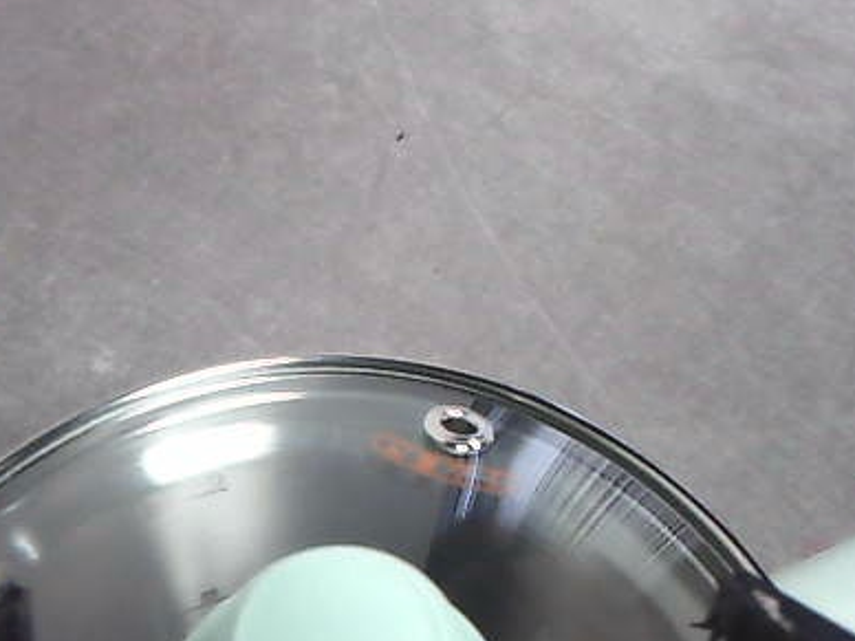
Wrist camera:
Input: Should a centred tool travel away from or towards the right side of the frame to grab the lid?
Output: Away from
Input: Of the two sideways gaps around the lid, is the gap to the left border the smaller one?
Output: Yes
